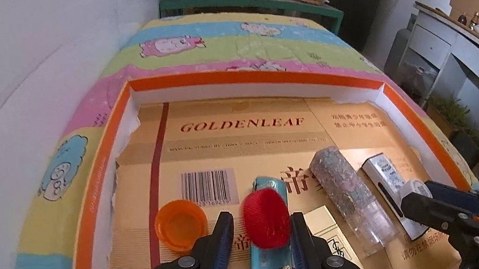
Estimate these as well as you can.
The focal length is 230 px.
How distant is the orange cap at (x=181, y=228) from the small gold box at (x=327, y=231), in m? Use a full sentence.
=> The small gold box at (x=327, y=231) and the orange cap at (x=181, y=228) are 0.083 m apart.
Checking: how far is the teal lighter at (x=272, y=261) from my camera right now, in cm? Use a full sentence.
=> The teal lighter at (x=272, y=261) is at a depth of 11.1 cm.
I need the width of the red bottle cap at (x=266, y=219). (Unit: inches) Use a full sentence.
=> Edge to edge, the red bottle cap at (x=266, y=219) spans 1.0 in.
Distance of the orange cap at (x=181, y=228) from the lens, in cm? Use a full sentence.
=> The estimated depth of the orange cap at (x=181, y=228) from the camera is 11.7 cm.
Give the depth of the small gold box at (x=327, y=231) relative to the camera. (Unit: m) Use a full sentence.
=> Relative to the camera, the small gold box at (x=327, y=231) sits at a depth of 0.120 m.
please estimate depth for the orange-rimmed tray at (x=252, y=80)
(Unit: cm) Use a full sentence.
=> The distance from the camera to the orange-rimmed tray at (x=252, y=80) is 21.7 cm.
